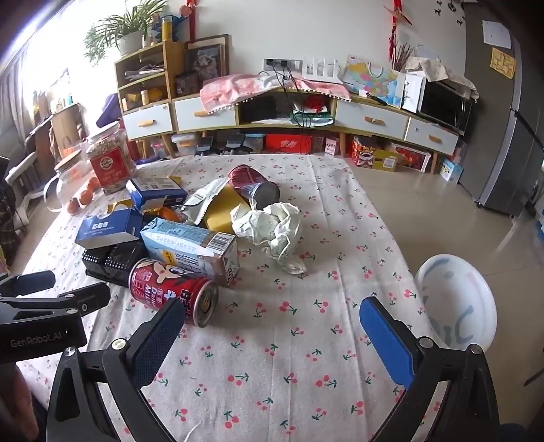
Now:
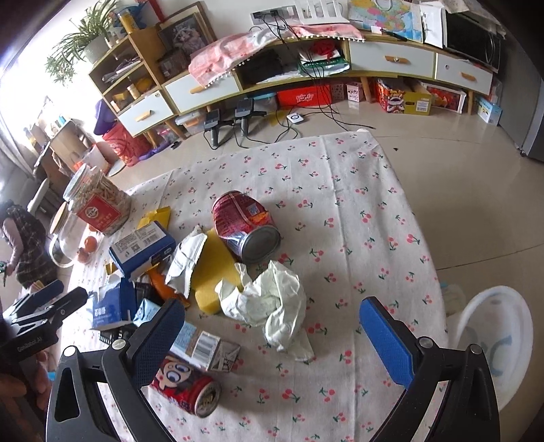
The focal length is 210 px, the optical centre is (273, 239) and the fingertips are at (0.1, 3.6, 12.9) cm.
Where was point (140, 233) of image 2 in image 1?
[159, 180]
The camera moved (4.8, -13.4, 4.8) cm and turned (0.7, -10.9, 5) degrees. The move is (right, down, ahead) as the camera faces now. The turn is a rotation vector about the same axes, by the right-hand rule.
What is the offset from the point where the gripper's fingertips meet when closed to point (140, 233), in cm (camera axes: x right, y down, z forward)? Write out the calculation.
Match in image 1: (159, 180)
Lens distortion: too large to triangulate
Depth by eye ≈ 22.1 cm
Right of the camera ≈ -16.3 cm
Down from the camera ≈ -0.8 cm
Offset = (right, down, depth) - fingertips = (-16.3, -0.8, 22.1) - (0.1, 3.6, 12.9) = (-16.4, -4.4, 9.2) cm
Between the fingers? no
